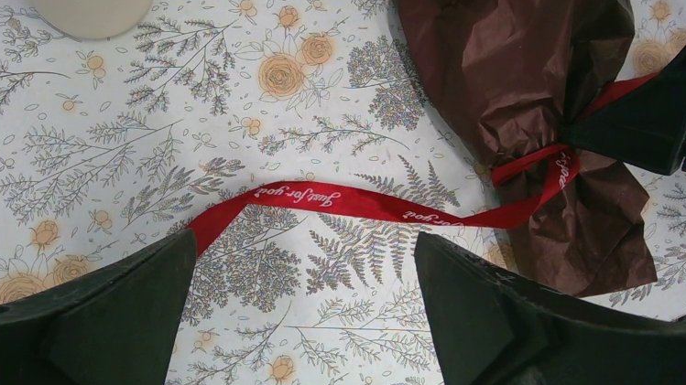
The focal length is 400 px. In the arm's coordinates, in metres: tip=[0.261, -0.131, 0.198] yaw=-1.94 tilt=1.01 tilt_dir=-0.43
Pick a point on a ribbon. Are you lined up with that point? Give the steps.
Ribbon: pixel (307, 196)
Going straight down, the gripper lands at: (284, 244)
Offset right in the picture ≈ 0.018 m
Offset up in the picture ≈ 0.040 m
Picture right, in the arm's axes = (cos(yaw), sin(yaw)) = (cos(-1.94), sin(-1.94)) = (-0.361, -0.933)
Picture up, in the arm's axes = (-sin(yaw), cos(yaw)) = (0.933, -0.361)
Move = offset right × picture right + offset up × picture up = 0.018 × (-0.361, -0.933) + 0.040 × (0.933, -0.361) = (0.031, -0.031) m
New position = tip + move = (0.261, -0.131) + (0.031, -0.031) = (0.292, -0.162) m
Length of the move = √(0.031² + (-0.031)²) = 0.044 m
Lined up (within 0.02 m)? 0.044 ≥ 0.02, so no
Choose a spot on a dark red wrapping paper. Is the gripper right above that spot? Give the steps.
Dark red wrapping paper: pixel (520, 34)
Going straight down, the gripper lands at: (284, 244)
Offset right in the picture ≈ 0.174 m
Offset up in the picture ≈ 0.160 m
Picture right, in the arm's axes = (cos(yaw), sin(yaw)) = (cos(-1.94), sin(-1.94)) = (-0.361, -0.933)
Picture up, in the arm's axes = (-sin(yaw), cos(yaw)) = (0.933, -0.361)
Move = offset right × picture right + offset up × picture up = 0.174 × (-0.361, -0.933) + 0.160 × (0.933, -0.361) = (0.086, -0.220) m
New position = tip + move = (0.261, -0.131) + (0.086, -0.220) = (0.347, -0.351) m
Length of the move = √(0.086² + (-0.220)²) = 0.236 m
Lined up (within 0.02 m)? 0.236 ≥ 0.02, so no
